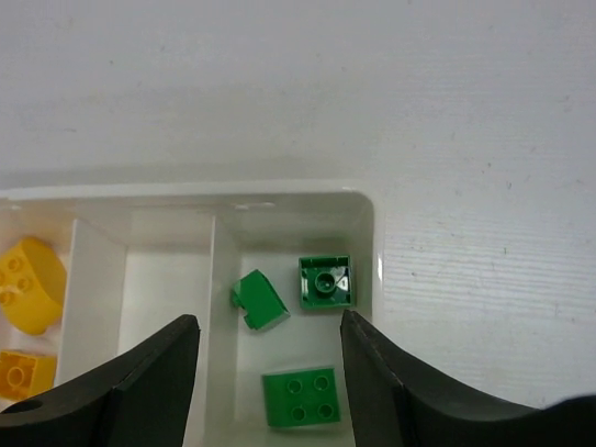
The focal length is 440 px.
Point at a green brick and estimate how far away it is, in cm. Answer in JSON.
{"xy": [300, 398], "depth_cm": 25.8}
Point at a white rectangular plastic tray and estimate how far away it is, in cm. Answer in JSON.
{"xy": [152, 253], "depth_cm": 31.2}
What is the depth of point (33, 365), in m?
0.29
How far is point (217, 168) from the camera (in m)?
0.32
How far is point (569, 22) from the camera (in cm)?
29.8
